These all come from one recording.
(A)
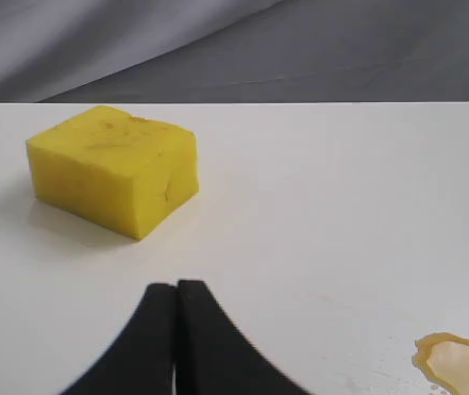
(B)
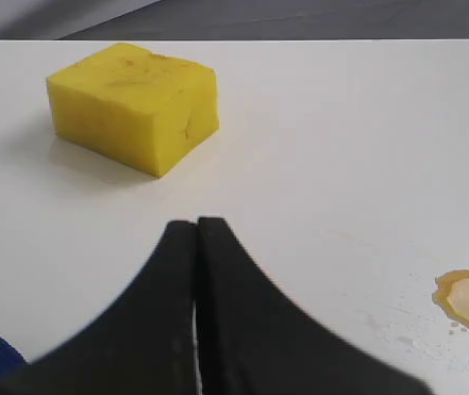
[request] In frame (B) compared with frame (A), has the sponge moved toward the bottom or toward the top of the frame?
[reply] toward the top
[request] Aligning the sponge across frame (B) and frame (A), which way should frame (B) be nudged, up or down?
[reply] down
